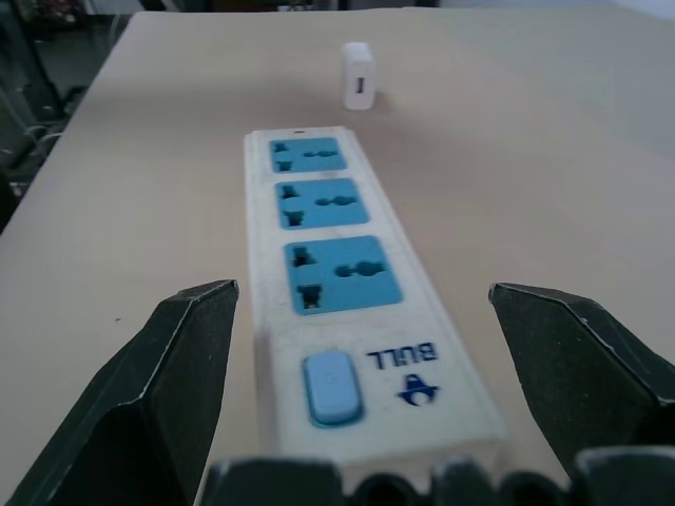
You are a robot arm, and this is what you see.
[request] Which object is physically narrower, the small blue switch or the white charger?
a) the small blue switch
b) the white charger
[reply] a
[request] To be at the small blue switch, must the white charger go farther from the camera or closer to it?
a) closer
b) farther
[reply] a
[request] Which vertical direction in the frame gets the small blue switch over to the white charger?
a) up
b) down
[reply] a
